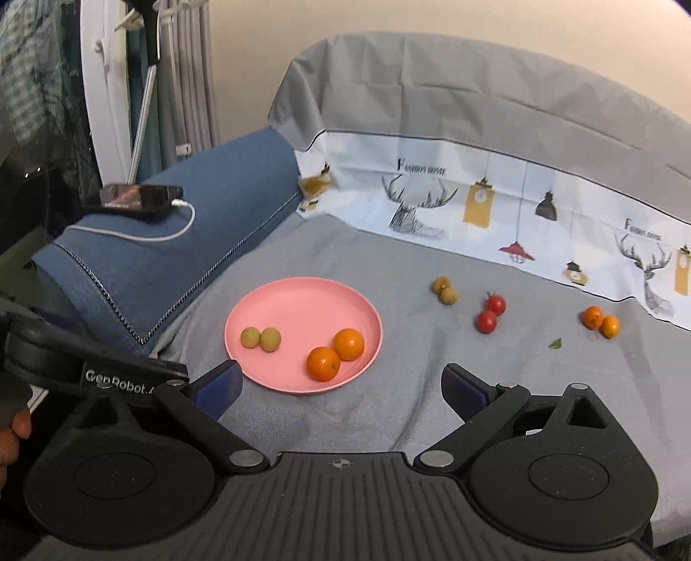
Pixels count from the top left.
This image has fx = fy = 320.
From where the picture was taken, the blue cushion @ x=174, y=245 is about 38.4 centimeters away.
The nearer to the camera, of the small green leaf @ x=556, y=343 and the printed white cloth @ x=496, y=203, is the small green leaf.
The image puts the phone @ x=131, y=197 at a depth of 37.5 centimeters.
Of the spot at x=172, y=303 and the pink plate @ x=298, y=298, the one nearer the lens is the spot at x=172, y=303.
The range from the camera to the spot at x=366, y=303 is 44.4 centimeters.
